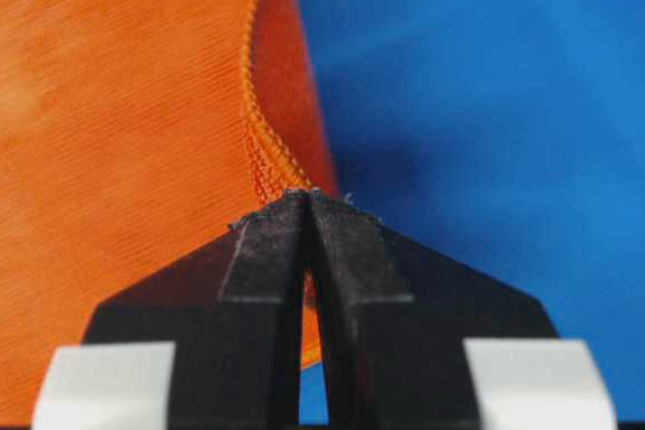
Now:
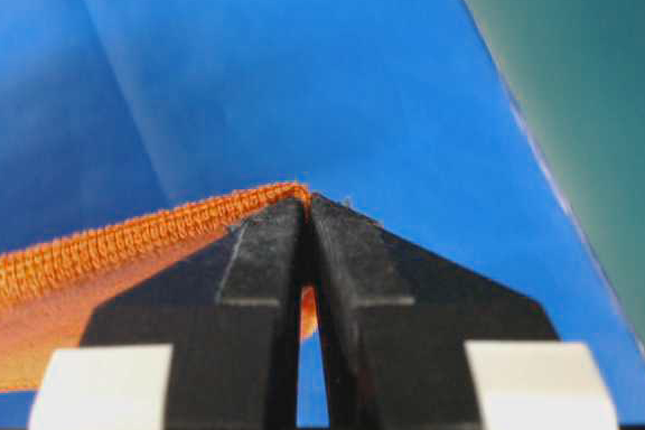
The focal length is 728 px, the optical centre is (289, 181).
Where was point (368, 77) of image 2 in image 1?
out of view
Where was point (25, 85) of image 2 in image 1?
out of view
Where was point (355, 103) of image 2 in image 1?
out of view
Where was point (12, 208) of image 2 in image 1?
out of view
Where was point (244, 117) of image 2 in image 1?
out of view
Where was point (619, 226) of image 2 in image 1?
out of view
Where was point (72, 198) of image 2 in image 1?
out of view
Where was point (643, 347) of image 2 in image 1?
out of view
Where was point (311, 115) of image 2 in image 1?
out of view
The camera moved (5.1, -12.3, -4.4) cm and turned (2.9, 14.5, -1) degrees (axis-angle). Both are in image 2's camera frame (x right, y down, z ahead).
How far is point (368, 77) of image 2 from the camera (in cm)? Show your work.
Same point in image 1: out of view, so can't triangulate
Depth ≈ 33.9 cm
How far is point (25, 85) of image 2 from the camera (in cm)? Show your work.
Same point in image 1: out of view, so can't triangulate
Depth ≈ 31.6 cm
